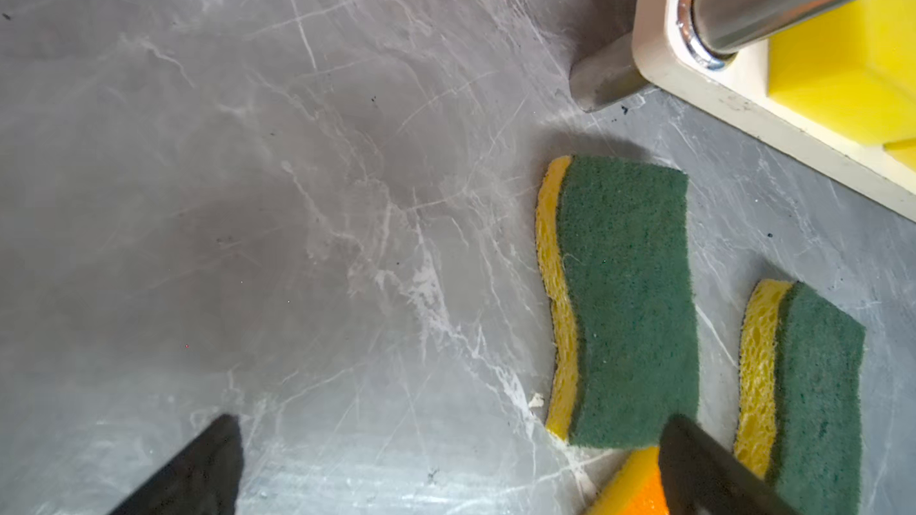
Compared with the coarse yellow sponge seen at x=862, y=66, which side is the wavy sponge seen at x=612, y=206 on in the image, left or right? left
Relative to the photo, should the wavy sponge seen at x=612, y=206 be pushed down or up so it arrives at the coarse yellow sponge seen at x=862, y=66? up
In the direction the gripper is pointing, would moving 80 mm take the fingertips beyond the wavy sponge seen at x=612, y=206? Nope
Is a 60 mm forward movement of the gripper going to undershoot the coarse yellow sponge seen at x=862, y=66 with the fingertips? Yep
